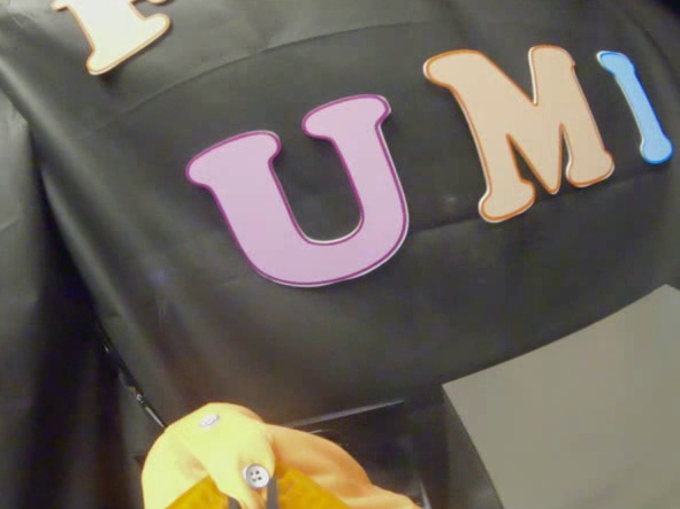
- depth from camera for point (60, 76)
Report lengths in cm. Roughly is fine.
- ~44 cm
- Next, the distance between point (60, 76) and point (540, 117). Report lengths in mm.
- ~787 mm
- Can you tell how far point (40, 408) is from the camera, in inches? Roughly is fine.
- ~14 in
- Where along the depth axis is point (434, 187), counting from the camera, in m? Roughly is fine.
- ~0.56 m
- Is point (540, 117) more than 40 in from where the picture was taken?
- no
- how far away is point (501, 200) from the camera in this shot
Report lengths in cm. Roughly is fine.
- ~56 cm
